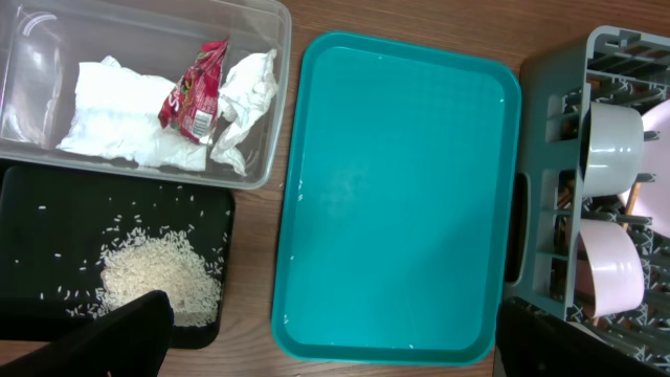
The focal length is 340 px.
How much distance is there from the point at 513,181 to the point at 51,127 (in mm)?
582

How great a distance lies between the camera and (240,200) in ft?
1.381

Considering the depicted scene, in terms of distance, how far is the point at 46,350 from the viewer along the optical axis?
0.201 ft

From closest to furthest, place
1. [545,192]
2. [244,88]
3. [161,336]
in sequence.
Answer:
[161,336] → [244,88] → [545,192]

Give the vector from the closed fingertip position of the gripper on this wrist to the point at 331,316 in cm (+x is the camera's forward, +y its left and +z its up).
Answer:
(34.1, 0.6, -12.9)

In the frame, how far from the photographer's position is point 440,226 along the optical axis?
1.510 ft

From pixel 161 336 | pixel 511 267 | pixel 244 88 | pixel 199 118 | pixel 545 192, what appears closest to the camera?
pixel 161 336

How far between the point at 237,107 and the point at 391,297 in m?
0.306

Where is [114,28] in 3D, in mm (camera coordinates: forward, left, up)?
(397, 262, 190)

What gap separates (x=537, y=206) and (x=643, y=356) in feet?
0.988

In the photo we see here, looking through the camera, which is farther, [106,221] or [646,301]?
[646,301]

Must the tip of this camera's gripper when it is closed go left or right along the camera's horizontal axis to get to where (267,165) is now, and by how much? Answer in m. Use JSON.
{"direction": "left", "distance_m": 0.083}

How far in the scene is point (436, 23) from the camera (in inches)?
18.29

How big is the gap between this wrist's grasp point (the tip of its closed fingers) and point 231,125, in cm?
32.6

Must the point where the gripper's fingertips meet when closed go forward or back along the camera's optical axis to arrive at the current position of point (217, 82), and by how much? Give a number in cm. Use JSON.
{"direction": "forward", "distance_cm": 27.0}

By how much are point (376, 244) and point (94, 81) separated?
380 mm

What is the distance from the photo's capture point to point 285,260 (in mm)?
426

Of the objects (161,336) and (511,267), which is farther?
(511,267)

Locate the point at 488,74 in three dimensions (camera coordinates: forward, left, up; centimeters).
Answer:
(47.3, -21.2, 16.1)

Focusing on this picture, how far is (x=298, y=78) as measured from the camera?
1.416ft

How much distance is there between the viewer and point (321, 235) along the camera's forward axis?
0.436 m

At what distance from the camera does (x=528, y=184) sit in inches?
17.87

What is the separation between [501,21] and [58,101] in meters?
0.581

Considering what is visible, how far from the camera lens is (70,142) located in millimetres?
368

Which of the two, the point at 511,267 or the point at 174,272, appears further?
the point at 511,267

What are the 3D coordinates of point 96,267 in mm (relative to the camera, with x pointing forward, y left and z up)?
(392, 279, -91)
